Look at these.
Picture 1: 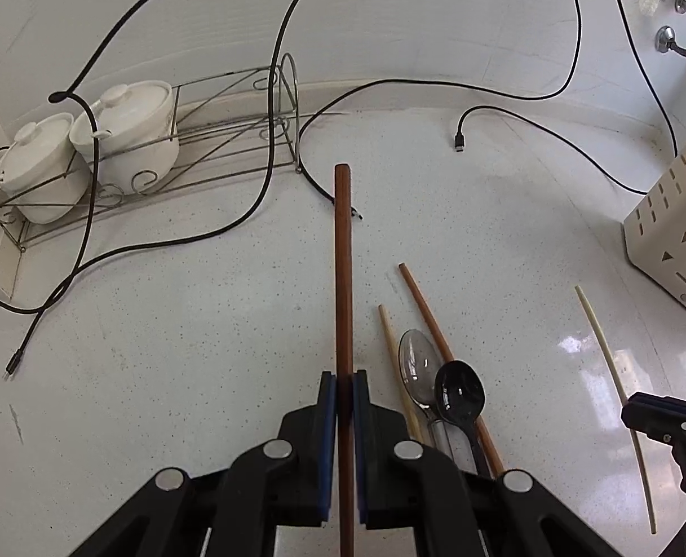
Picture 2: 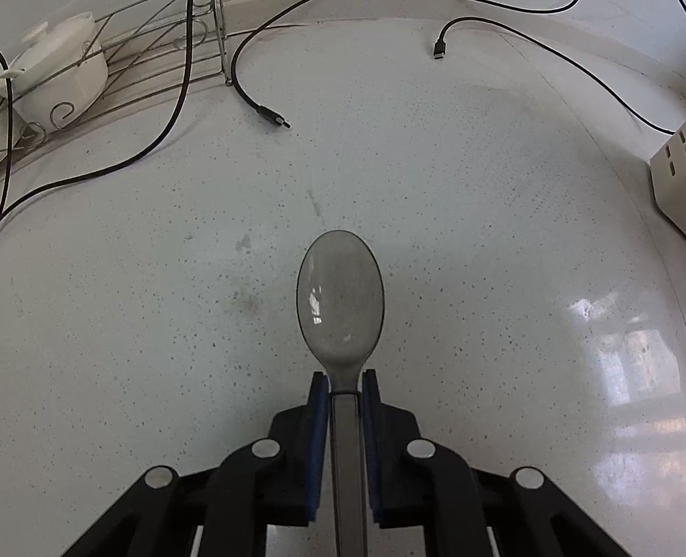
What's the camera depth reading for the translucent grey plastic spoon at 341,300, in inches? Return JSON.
{"result_in": 4.8}
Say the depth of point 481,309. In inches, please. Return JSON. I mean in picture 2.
{"result_in": 6.4}
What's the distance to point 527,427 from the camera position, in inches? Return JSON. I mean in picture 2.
{"result_in": 5.5}
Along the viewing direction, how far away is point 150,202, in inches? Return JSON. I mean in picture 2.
{"result_in": 7.2}
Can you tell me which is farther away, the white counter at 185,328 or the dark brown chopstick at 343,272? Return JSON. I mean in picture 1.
{"result": "white counter"}
